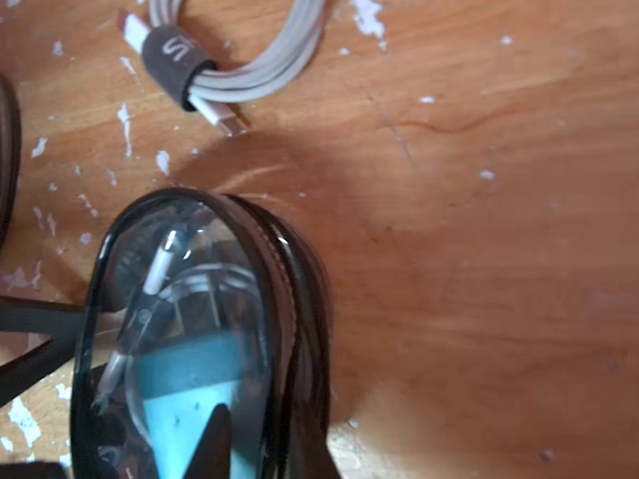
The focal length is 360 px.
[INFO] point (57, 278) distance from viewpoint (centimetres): 15
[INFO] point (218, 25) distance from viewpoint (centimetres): 13
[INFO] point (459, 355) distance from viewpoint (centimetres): 12
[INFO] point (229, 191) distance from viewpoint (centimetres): 13
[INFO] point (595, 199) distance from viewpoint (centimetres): 11
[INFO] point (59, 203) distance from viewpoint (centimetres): 15
